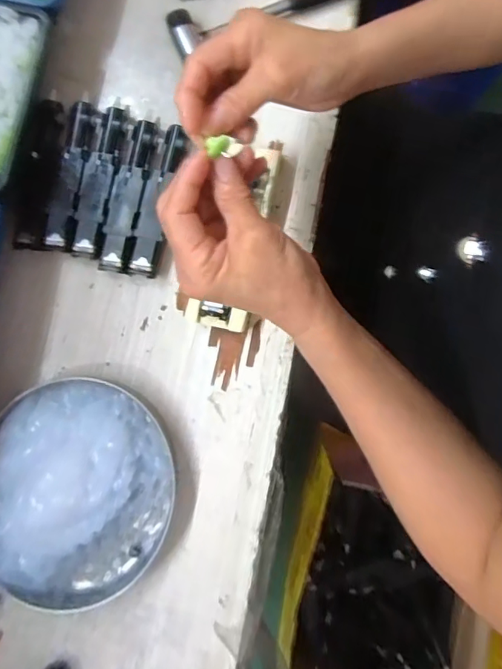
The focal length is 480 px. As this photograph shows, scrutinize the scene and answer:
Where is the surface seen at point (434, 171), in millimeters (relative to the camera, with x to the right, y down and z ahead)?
(187, -168, 445)

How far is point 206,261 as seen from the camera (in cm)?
25.4

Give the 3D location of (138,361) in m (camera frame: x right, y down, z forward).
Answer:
(-0.083, 0.008, 0.407)

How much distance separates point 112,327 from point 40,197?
0.116 m

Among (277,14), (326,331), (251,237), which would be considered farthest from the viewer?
(277,14)

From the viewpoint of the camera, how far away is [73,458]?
1.298 ft

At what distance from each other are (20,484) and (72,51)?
1.104 ft

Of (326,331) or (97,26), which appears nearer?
(326,331)

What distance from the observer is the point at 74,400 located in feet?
1.304

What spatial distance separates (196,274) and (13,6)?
0.270 metres

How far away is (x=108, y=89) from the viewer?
14.93 inches

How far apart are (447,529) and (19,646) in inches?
12.36

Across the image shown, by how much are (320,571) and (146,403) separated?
1.705ft

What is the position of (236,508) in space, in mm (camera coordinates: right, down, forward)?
(-6, 109, 409)

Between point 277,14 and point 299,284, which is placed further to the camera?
point 277,14

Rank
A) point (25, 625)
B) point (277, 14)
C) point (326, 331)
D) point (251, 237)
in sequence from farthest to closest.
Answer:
point (25, 625) → point (277, 14) → point (326, 331) → point (251, 237)

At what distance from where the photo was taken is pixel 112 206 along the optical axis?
1.226 ft

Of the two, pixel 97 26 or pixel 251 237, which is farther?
pixel 97 26

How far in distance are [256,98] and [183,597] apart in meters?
0.353

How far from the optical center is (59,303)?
40.8 centimetres

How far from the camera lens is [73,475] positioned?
1.303 ft

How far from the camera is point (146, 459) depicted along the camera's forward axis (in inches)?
16.16

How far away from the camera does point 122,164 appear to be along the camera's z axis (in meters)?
0.368
